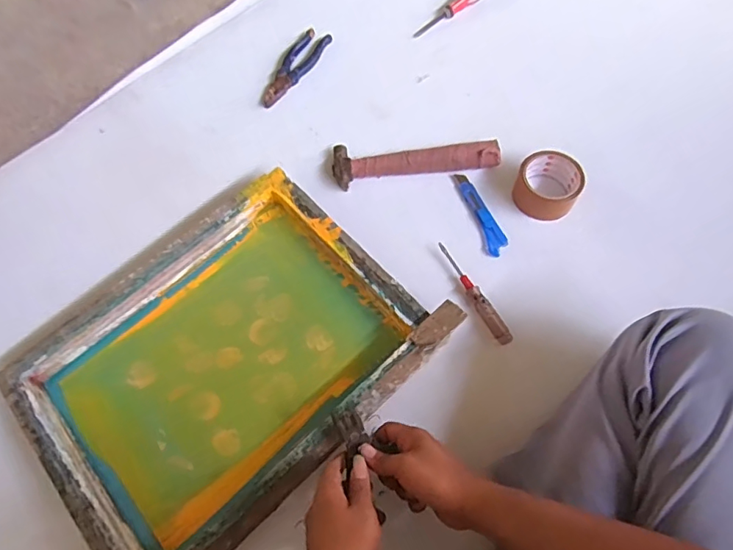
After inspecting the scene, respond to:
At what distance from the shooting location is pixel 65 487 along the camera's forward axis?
55.7cm

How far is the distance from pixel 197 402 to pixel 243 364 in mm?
74

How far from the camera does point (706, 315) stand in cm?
47.1

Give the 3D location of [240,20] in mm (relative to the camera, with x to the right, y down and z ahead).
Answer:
(-231, -464, 894)

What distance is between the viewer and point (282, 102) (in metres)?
0.835

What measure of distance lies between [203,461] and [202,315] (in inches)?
7.37

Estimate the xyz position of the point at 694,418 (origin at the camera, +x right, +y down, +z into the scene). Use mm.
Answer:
(290, 127, 429)

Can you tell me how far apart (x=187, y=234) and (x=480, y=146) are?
45.4 cm

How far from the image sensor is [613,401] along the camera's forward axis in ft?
1.574

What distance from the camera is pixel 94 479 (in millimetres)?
579

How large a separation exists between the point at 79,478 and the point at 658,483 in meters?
0.609

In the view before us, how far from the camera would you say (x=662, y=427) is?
0.443 m

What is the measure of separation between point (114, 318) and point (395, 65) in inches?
24.19

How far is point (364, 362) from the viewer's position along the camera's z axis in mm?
644

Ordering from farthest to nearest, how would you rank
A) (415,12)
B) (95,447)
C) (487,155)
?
(415,12), (487,155), (95,447)

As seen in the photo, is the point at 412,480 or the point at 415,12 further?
the point at 415,12

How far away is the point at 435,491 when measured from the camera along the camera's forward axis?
1.575 feet

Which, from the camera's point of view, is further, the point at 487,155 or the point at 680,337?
the point at 487,155

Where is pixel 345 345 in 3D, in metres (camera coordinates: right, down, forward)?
(-0.028, 0.094, 0.652)

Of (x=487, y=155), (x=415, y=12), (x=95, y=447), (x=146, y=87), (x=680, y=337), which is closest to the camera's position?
(x=680, y=337)

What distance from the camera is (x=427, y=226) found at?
2.410ft

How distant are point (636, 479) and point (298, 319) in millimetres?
425
